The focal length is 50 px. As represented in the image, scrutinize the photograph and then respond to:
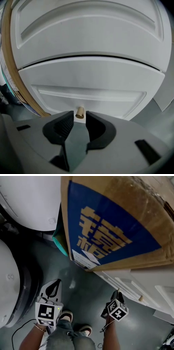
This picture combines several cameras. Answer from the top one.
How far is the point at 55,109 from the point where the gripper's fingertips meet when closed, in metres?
0.108

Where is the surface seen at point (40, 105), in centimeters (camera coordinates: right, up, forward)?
(-19.0, -8.1, 15.8)

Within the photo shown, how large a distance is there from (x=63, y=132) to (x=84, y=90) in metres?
0.082

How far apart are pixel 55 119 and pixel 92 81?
0.080 meters

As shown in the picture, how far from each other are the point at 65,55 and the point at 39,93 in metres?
0.139

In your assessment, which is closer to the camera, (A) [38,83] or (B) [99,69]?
(B) [99,69]

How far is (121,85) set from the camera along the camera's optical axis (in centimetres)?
7.9

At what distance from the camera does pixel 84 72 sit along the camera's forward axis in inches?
2.69

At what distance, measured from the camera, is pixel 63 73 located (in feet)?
0.230

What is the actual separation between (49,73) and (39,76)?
3.2cm

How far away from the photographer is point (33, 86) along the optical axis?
0.098 m

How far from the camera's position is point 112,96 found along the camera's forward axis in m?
0.100

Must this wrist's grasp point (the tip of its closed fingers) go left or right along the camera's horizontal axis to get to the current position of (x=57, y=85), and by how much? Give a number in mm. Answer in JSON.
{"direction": "left", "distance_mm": 32}

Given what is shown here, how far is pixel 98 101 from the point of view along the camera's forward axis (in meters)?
0.109

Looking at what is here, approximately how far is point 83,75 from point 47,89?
9.8 cm

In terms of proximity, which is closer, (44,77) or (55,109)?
(44,77)

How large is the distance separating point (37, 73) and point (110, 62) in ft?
0.409

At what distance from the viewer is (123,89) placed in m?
0.083

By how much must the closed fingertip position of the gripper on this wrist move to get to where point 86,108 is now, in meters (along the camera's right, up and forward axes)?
(0.022, -0.003, 0.024)

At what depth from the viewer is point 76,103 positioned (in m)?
0.119

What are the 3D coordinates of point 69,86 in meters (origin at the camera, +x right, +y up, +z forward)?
(-0.030, 0.001, 0.086)

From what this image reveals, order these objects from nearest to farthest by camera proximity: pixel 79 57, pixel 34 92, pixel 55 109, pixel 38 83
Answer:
pixel 79 57
pixel 38 83
pixel 34 92
pixel 55 109

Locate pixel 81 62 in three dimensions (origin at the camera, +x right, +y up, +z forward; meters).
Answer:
(-0.007, 0.031, 0.060)

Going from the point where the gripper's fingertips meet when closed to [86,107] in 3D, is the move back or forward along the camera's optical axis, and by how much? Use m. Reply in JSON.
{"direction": "forward", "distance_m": 0.025}

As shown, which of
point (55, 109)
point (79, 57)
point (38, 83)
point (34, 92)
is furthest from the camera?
point (55, 109)

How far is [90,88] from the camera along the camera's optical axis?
0.288 ft
